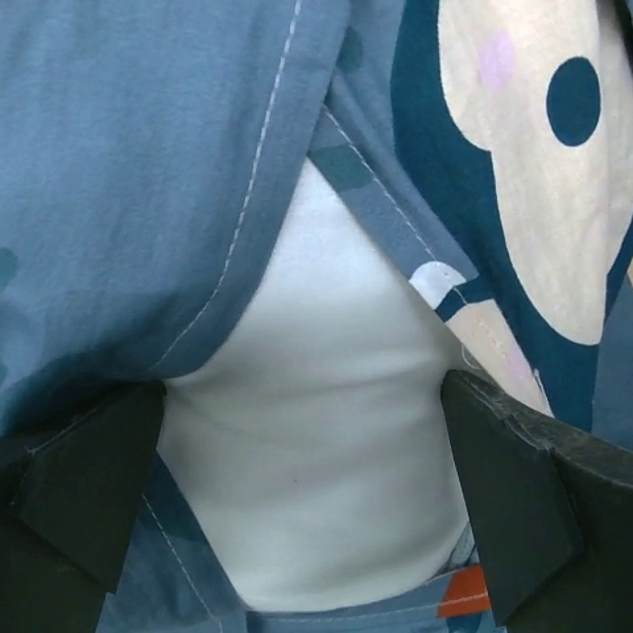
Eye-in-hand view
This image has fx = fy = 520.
Input: Can the camera see the exposed white pillow right now? Answer yes or no.
Output: Yes
